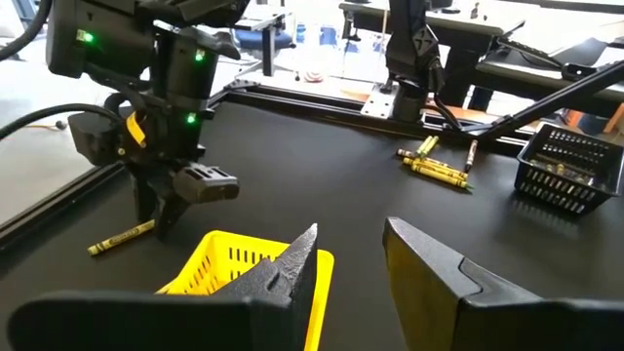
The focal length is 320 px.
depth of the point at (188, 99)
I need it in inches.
11.4 inches
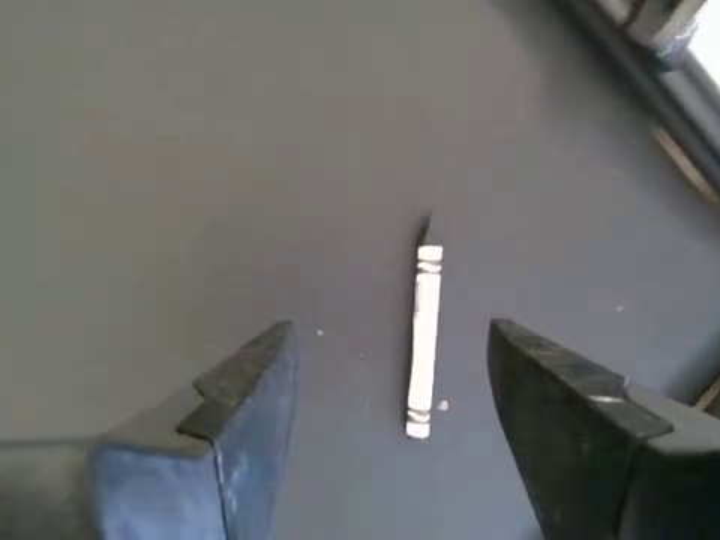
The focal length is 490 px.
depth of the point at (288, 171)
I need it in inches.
7.5 inches
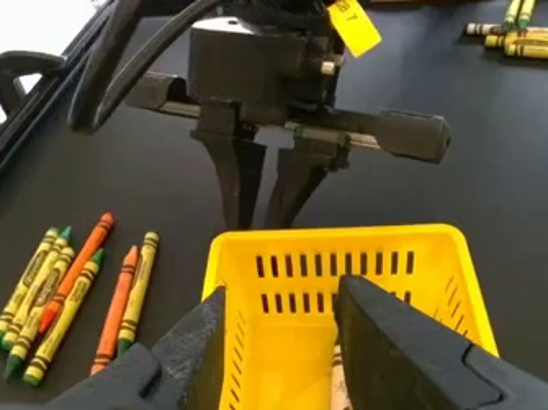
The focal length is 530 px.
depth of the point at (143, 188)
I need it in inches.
14.7 inches
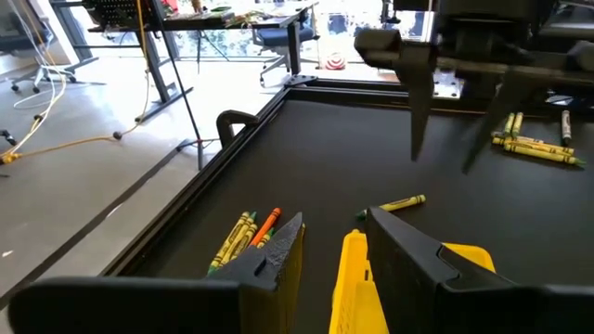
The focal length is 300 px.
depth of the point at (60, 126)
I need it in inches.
101.8 inches
